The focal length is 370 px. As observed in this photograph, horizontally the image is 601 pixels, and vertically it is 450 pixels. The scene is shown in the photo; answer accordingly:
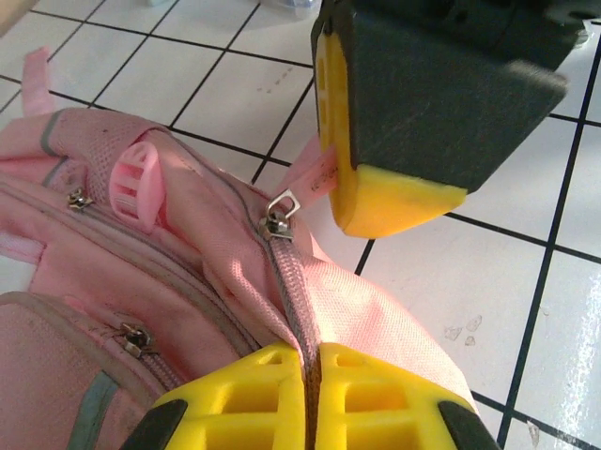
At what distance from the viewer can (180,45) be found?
14.61 inches

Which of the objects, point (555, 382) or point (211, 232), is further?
point (555, 382)

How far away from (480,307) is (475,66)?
0.168m

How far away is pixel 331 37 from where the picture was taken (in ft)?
0.336

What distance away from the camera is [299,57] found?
0.332 metres

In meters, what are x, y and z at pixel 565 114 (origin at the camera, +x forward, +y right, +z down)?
(0.257, 0.187, -0.079)

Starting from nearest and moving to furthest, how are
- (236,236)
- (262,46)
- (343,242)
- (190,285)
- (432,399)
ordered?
1. (432,399)
2. (236,236)
3. (190,285)
4. (343,242)
5. (262,46)

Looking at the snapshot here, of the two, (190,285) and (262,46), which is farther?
(262,46)

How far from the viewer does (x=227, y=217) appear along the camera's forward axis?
0.130m

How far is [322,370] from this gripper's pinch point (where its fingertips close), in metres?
0.019

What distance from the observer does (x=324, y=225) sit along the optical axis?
255 millimetres

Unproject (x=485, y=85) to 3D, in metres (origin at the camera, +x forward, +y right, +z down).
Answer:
(0.086, 0.043, -0.033)

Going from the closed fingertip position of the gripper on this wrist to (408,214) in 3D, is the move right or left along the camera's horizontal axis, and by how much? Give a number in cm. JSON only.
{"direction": "right", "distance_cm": 3.1}

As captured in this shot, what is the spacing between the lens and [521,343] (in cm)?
20.2

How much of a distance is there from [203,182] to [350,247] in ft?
0.420

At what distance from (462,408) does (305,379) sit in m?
0.033

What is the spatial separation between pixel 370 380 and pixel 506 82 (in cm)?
7.3

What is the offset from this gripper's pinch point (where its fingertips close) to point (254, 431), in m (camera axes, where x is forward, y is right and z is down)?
(-0.035, -0.009, -0.002)

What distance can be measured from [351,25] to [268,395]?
0.255 feet

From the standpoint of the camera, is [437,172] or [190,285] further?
[190,285]

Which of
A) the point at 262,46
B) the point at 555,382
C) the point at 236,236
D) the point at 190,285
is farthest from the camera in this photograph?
the point at 262,46

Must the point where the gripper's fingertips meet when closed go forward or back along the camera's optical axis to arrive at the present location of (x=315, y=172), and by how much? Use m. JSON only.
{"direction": "forward", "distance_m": 0.023}

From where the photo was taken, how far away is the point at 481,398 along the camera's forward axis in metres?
0.194

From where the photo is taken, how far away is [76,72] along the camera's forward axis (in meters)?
0.384

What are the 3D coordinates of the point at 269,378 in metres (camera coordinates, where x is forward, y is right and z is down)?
(0.072, -0.006, 0.029)

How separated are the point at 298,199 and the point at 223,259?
3.1 centimetres

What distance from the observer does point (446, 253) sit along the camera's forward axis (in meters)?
0.231
